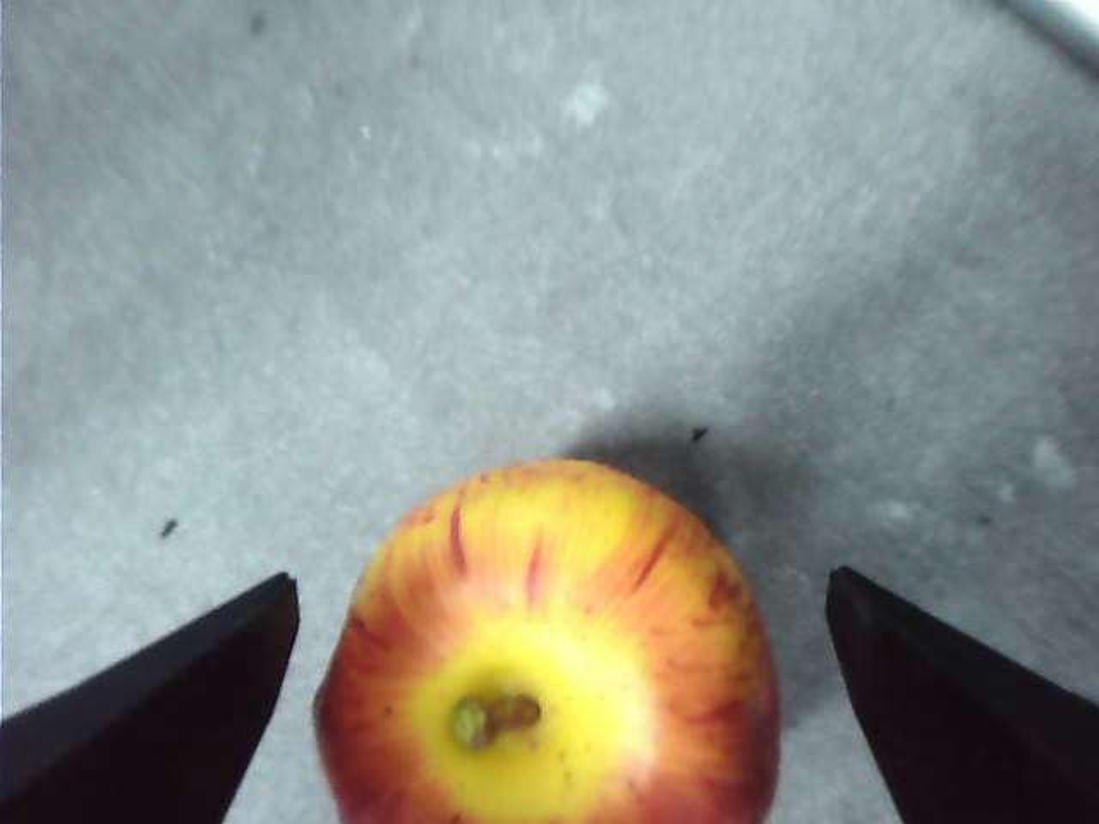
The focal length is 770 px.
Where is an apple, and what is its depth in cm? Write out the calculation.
Position in the image: (552, 656)
Endpoints: (339, 642), (766, 642)
Size in pixels = 766 − 339 = 427 px
Actual size ≈ 6.0 cm
Depth = focal length × actual size / size in pixels = 770 × 6.0 / 427 = 10.8 cm
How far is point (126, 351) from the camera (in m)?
0.185
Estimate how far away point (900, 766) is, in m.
0.102
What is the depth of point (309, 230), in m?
0.181
